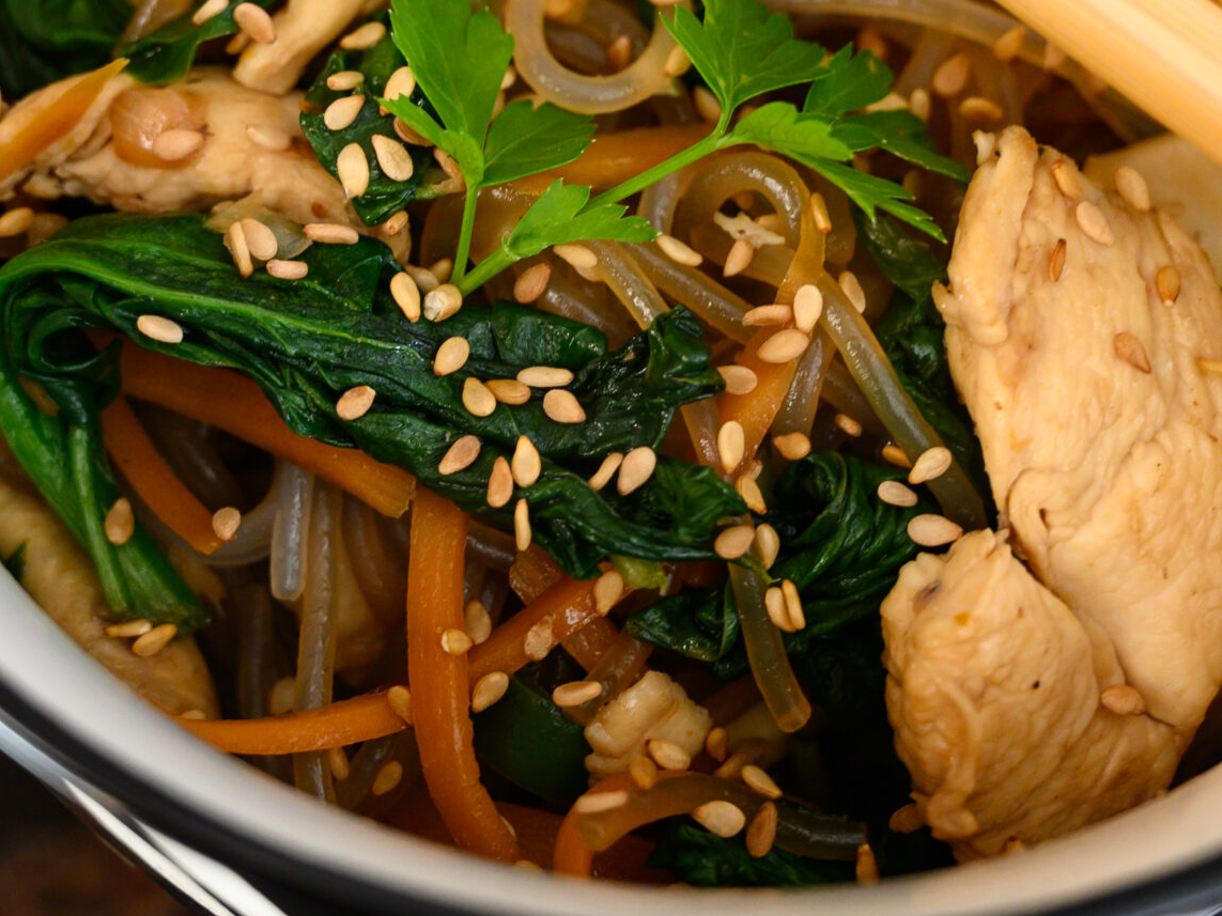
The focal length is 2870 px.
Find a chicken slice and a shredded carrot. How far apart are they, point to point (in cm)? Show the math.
Chicken slice: at (1093, 494), depth ≈ 19.3 cm
Shredded carrot: at (446, 680), depth ≈ 19.4 cm
Difference across the image ≈ 4.5 cm
Depth difference = 19.4 - 19.3 = 0.1 cm
Total distance = √(difference across the image² + depth difference²) = √(4.5² + 0.1²) = 4.5 cm
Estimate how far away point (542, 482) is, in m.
0.194
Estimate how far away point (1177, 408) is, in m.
0.197
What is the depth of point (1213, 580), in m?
0.197
